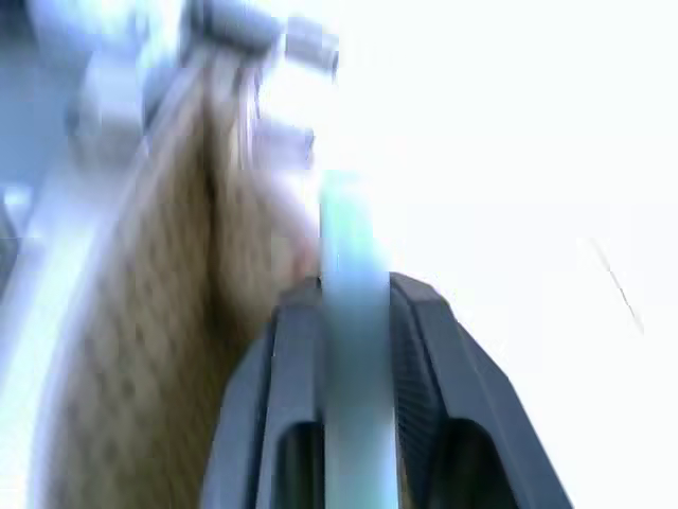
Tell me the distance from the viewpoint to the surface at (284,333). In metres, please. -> About 0.074 m.
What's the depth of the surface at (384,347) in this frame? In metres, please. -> About 0.087 m.
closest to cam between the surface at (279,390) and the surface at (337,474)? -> The surface at (279,390).
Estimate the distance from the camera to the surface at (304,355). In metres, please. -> About 0.067 m.
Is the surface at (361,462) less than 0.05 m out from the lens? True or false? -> False.
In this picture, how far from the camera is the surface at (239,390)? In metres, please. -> About 0.063 m.
